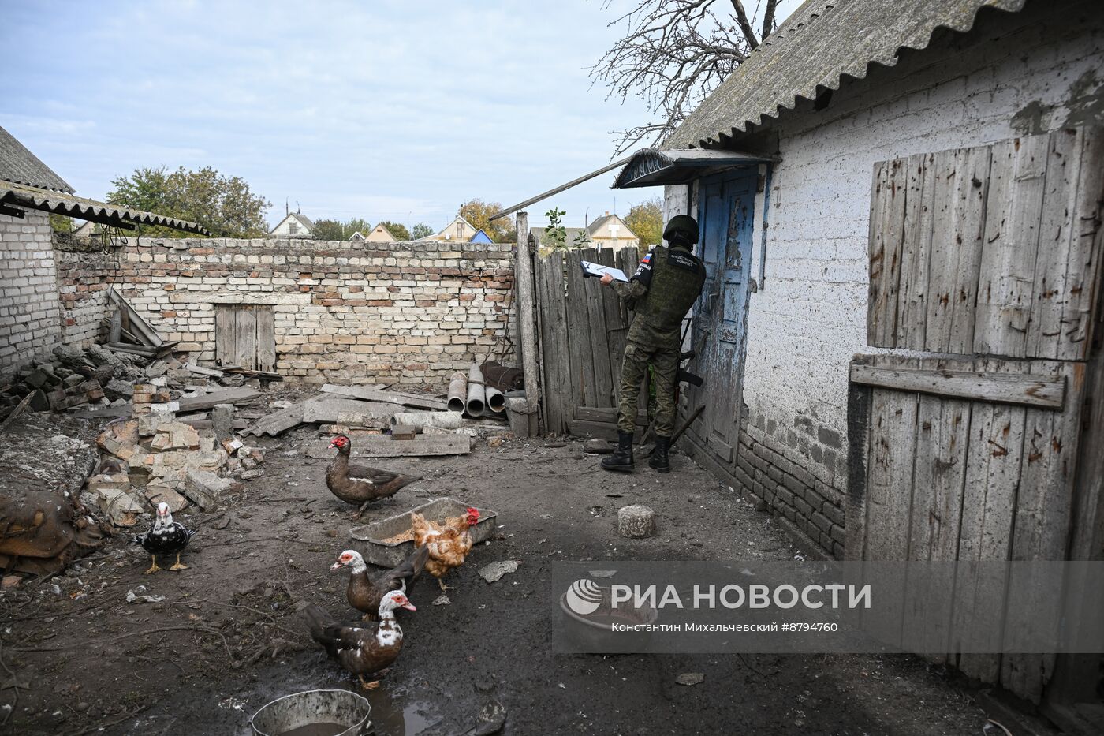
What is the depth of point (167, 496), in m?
5.832
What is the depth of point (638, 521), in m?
5.266
